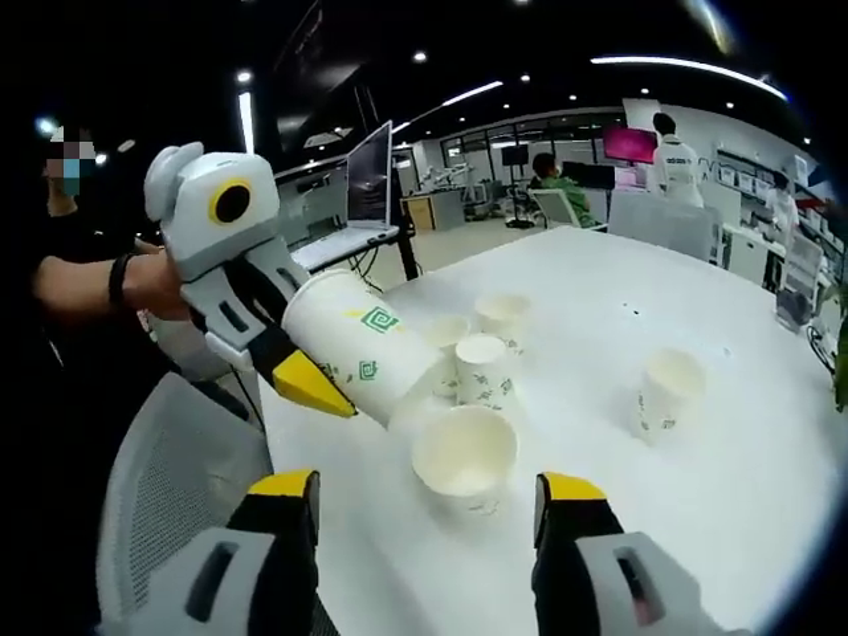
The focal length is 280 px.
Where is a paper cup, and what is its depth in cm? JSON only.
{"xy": [375, 358], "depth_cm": 13.5}
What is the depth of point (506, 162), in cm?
332.4
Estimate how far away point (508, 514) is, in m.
0.197
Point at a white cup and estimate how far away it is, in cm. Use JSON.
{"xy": [660, 380], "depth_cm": 17.9}
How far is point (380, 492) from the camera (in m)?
0.241
